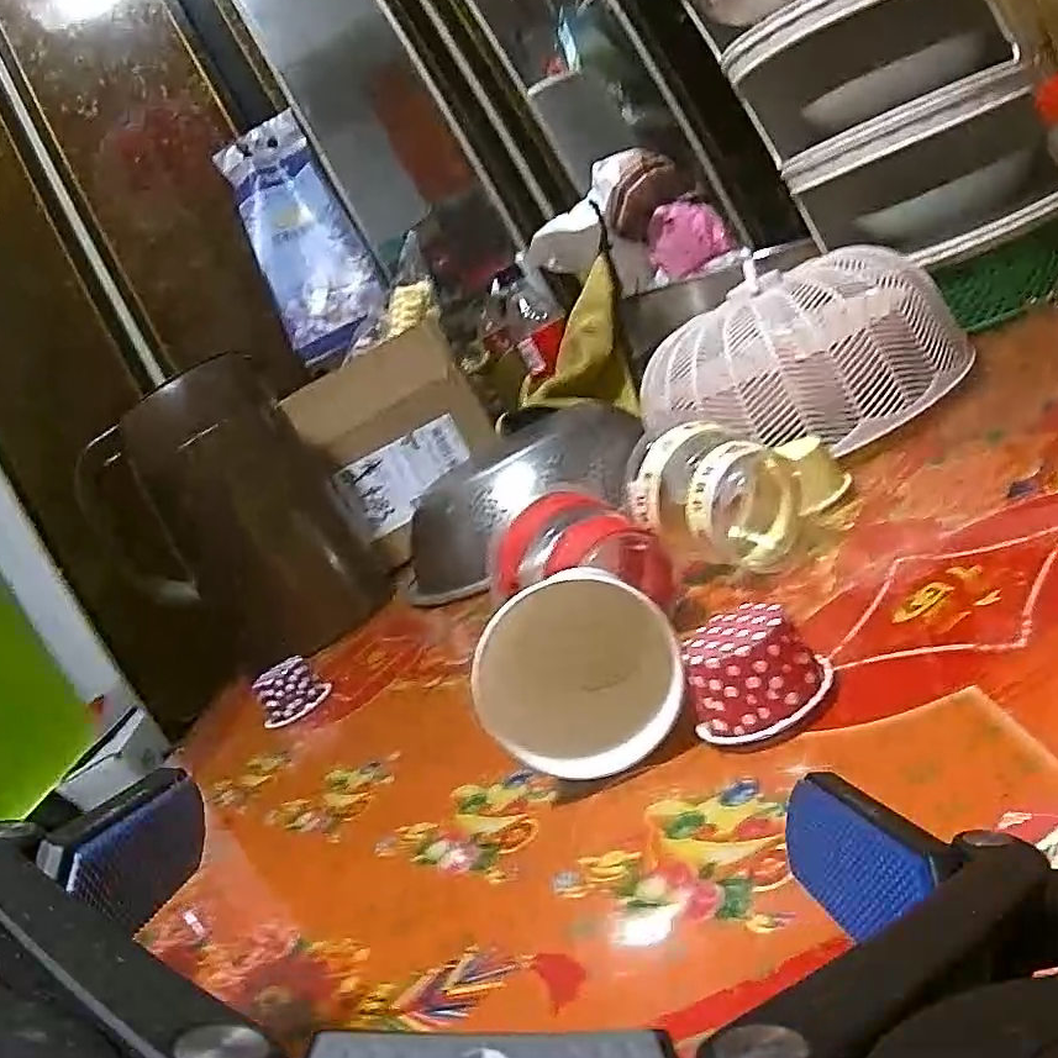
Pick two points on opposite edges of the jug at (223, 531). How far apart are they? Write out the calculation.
Physical size: about 19.5 cm
Edge pixels: (144, 590), (321, 460)
Size in pixels = sqrt((321 - 144)^2 + (590 - 460)^2) = 220 px
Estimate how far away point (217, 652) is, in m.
1.43
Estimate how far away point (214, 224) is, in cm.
127.8
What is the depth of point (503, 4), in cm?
122.4
